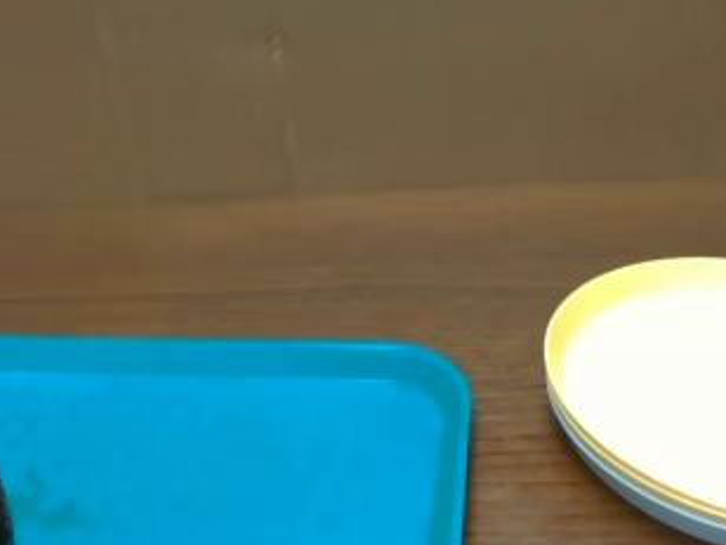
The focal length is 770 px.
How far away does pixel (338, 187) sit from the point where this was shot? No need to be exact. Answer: 25 in
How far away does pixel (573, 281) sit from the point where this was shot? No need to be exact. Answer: 19 in
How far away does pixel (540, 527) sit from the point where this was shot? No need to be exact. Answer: 13 in
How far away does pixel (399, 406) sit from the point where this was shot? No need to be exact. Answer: 15 in
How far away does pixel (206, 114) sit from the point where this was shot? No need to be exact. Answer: 25 in
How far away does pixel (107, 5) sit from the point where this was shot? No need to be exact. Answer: 24 in
